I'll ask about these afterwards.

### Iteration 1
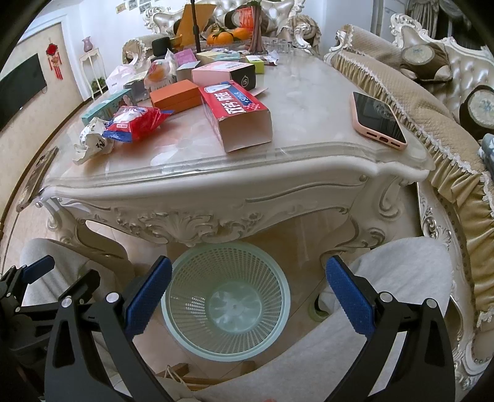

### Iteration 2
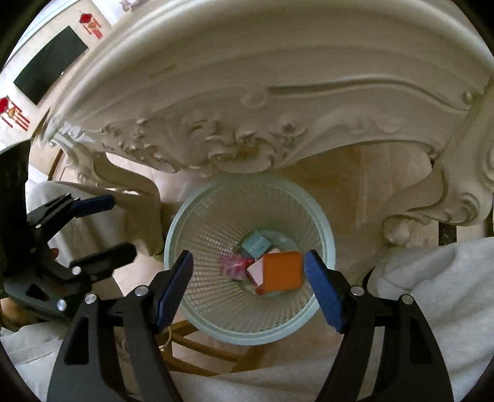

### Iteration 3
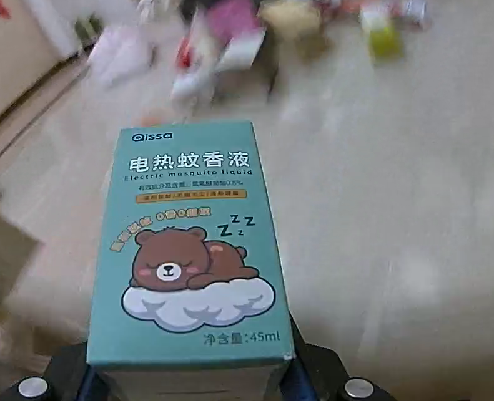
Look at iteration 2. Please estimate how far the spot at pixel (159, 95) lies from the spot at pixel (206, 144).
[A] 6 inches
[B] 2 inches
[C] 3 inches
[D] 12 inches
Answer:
[C]
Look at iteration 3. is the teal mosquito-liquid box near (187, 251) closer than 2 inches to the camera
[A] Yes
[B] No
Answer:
[B]
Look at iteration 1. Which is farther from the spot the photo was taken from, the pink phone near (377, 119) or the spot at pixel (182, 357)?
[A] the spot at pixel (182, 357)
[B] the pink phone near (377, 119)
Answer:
[A]
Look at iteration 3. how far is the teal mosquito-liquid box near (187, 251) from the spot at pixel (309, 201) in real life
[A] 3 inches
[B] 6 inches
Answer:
[B]
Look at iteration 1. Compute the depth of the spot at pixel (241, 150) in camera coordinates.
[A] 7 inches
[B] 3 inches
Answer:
[A]
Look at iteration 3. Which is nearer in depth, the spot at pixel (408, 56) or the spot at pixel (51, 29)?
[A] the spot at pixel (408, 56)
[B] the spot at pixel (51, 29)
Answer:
[A]
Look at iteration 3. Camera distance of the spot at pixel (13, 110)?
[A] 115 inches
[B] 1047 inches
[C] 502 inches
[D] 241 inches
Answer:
[A]
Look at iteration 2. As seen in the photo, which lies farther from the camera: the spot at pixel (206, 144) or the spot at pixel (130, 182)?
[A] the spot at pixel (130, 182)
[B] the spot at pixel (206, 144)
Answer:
[A]
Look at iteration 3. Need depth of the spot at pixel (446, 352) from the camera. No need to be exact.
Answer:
6 inches
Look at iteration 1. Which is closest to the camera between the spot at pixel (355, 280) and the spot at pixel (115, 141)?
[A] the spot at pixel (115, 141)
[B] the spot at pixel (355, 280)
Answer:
[B]
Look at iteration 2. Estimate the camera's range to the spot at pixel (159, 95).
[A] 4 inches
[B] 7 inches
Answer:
[A]
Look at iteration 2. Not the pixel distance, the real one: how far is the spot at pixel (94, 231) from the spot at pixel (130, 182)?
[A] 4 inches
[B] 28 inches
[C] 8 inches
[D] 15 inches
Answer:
[C]
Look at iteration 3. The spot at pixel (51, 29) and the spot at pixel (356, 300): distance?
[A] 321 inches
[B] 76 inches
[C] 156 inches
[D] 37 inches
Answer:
[C]
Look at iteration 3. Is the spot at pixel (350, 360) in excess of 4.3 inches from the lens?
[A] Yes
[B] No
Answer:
[A]
